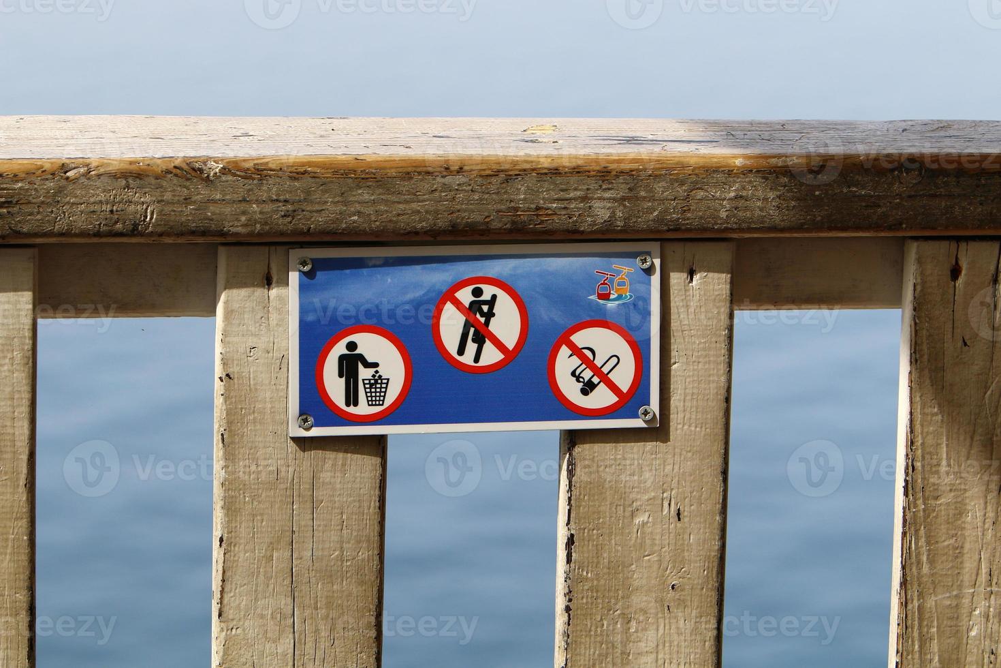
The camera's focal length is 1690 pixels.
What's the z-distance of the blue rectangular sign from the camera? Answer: 45.2 inches
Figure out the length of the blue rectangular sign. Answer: 9.8 inches
